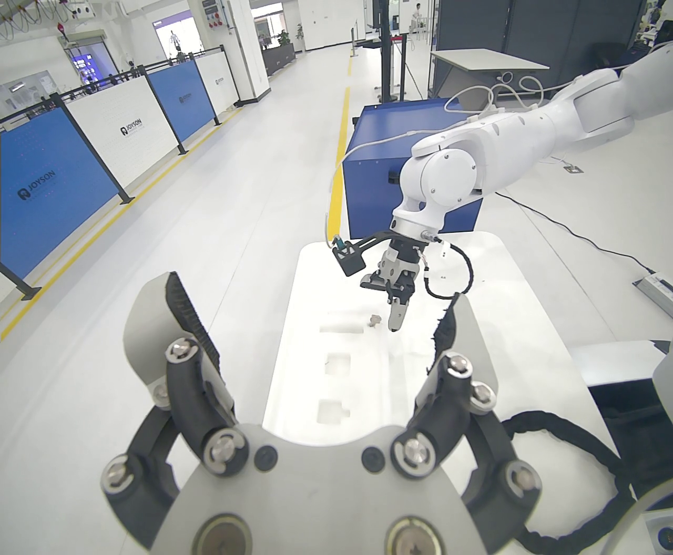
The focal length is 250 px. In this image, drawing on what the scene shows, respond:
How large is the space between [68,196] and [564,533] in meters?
3.728

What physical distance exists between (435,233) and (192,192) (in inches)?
117.21

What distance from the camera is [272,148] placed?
3.221 m

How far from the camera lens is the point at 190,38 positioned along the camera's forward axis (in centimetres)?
463.0

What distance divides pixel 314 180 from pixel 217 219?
991 millimetres

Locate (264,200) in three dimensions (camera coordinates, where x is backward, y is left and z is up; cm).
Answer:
(-233.4, 53.6, 75.9)

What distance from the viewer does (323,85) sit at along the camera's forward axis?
17.131ft

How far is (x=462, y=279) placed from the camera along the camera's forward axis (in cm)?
63.6

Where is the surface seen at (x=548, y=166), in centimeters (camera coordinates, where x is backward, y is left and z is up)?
(-203.7, -194.6, 99.7)

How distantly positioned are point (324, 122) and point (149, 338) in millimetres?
4229

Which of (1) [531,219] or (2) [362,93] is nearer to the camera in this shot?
(1) [531,219]

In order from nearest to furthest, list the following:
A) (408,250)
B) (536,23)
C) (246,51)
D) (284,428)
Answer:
(408,250) < (284,428) < (536,23) < (246,51)

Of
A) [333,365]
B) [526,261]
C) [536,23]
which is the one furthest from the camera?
[536,23]

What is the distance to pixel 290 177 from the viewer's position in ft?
8.479

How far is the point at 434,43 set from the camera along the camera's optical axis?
10.329 feet

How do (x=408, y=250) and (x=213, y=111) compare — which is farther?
(x=213, y=111)

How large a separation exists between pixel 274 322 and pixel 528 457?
117.4 centimetres

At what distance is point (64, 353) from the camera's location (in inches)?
57.03

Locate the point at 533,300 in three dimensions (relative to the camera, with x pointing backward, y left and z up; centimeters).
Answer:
(-56.1, -48.9, -4.2)

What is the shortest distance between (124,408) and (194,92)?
4.854 metres

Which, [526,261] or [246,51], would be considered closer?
[526,261]

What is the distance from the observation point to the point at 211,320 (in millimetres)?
1462

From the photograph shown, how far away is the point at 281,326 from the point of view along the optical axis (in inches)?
53.65
